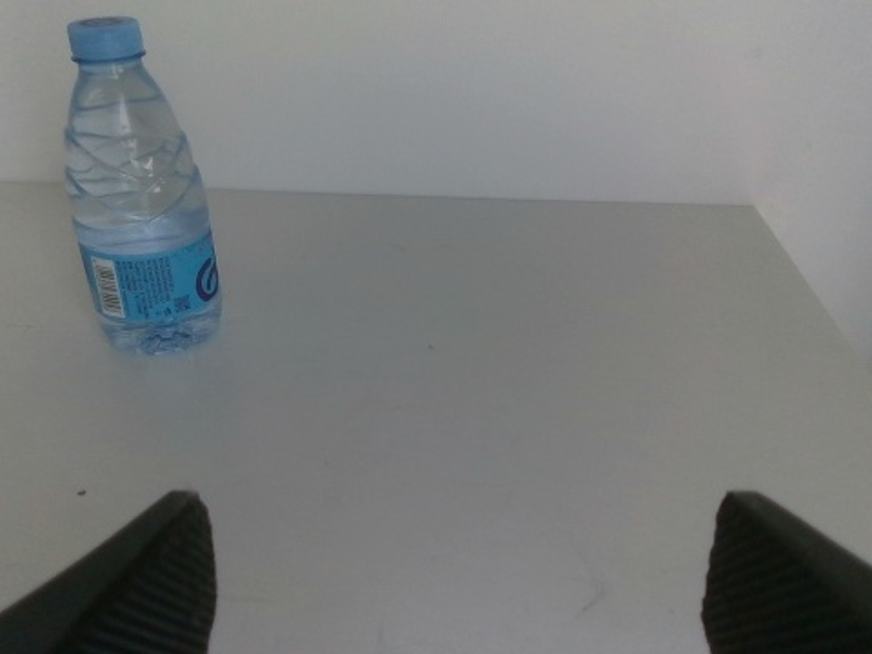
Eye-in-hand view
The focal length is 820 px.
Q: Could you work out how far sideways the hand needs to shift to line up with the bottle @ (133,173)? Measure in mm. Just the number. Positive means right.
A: -143
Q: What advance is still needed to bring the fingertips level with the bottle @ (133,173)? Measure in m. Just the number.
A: 0.288
